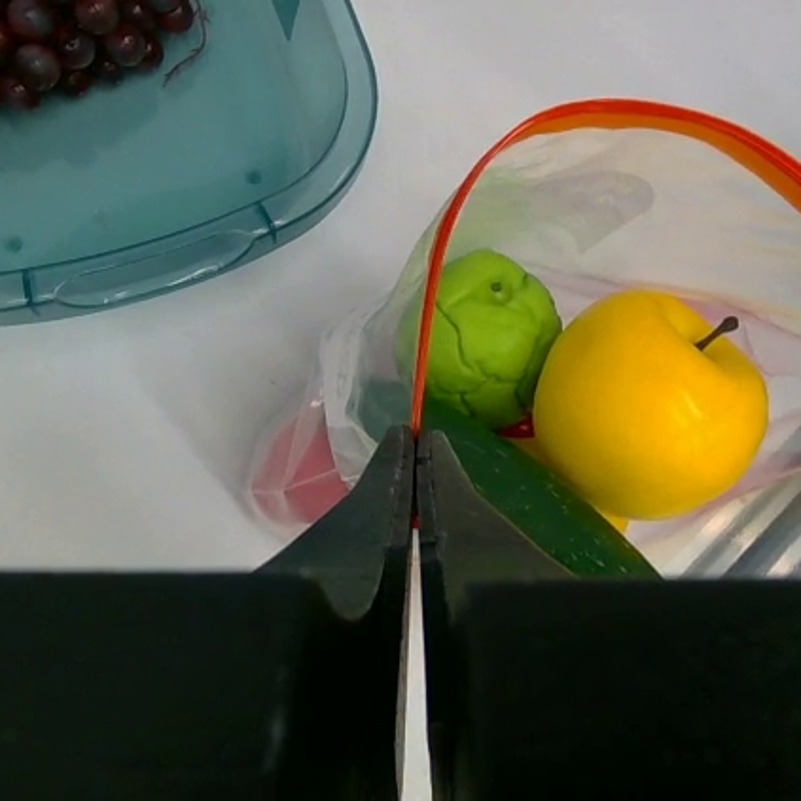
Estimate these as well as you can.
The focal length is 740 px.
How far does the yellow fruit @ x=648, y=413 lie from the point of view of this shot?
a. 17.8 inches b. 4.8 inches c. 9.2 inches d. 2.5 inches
c. 9.2 inches
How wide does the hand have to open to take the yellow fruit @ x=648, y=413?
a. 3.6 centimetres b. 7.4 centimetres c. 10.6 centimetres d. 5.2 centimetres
b. 7.4 centimetres
